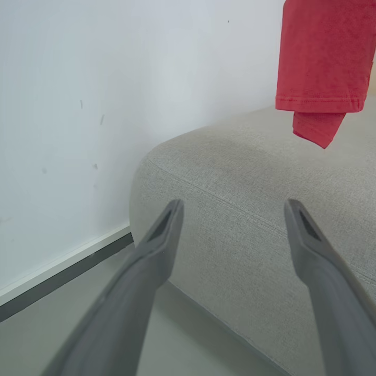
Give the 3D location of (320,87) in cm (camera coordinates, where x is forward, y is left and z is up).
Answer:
(28.7, -16.1, 12.4)

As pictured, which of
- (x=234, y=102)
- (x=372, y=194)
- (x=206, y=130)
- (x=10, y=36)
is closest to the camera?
(x=372, y=194)

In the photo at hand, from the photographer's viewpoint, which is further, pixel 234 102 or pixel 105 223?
pixel 234 102

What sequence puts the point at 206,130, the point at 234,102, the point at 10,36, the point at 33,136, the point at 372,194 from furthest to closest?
1. the point at 234,102
2. the point at 206,130
3. the point at 33,136
4. the point at 10,36
5. the point at 372,194

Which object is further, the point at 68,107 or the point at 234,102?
the point at 234,102

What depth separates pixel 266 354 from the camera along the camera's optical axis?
37.2cm

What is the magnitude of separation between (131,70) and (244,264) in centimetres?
45.1

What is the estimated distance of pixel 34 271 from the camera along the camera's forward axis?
564 mm

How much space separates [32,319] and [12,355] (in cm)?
7.1

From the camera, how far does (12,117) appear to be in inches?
17.49

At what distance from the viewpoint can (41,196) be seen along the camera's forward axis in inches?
20.64

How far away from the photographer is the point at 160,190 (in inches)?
17.40

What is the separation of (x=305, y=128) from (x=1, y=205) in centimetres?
51.2

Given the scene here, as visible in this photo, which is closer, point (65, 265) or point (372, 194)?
point (372, 194)

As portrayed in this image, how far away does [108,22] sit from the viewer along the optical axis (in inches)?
19.06

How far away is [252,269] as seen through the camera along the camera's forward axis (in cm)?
34.0

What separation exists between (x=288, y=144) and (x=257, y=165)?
0.121m

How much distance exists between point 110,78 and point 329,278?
0.551 m

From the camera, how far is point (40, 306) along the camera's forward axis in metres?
0.565

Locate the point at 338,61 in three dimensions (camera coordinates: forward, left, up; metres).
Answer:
(0.269, -0.174, 0.149)

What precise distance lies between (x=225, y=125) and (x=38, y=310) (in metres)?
0.558

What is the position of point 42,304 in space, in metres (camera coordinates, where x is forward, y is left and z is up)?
(0.571, 0.304, -0.247)

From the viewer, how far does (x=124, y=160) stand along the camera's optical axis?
62.5cm
